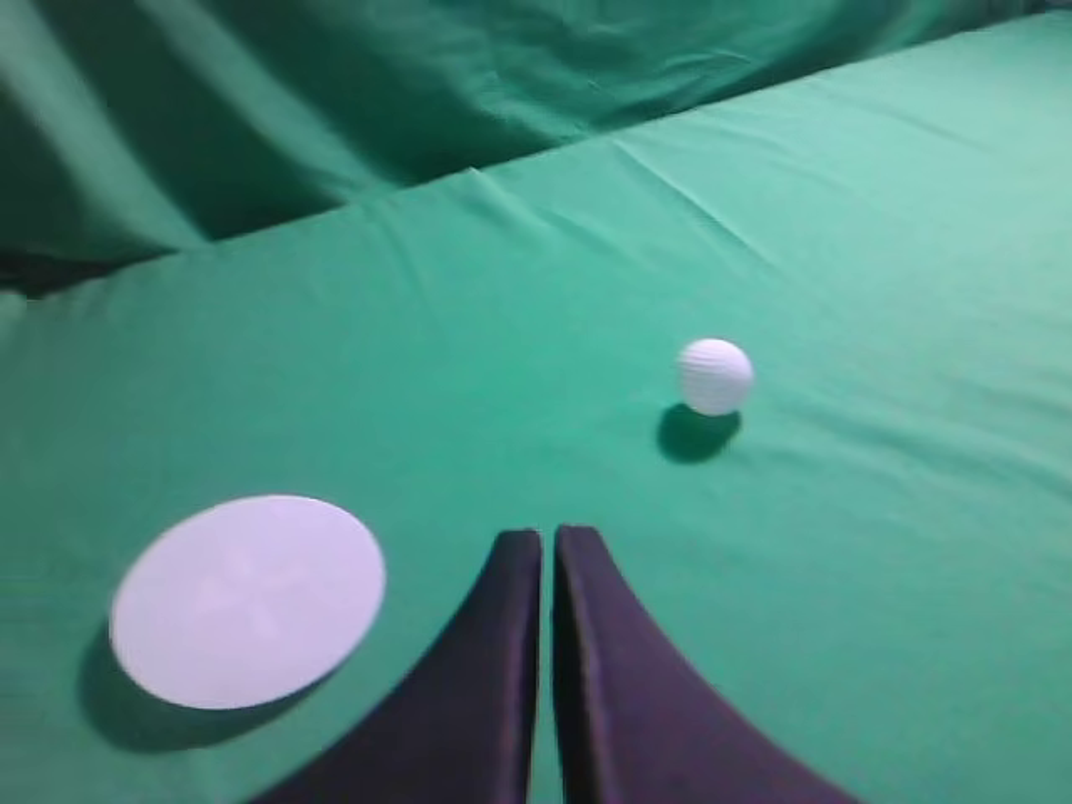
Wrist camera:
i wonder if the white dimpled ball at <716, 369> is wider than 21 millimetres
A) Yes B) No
A
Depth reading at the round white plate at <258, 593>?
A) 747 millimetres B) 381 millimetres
B
